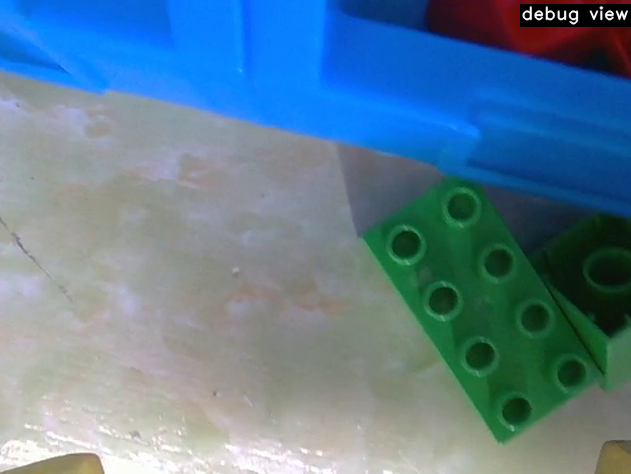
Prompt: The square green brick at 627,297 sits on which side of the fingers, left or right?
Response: right

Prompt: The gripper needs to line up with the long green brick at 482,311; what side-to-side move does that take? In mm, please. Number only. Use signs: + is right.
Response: +33

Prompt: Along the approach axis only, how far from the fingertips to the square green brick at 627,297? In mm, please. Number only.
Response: 36

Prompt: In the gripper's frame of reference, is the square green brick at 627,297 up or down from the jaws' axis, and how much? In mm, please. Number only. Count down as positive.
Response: -19

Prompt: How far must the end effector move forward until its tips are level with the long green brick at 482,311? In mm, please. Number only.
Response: 37

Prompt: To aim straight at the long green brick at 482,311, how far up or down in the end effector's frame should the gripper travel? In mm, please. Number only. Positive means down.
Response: -15

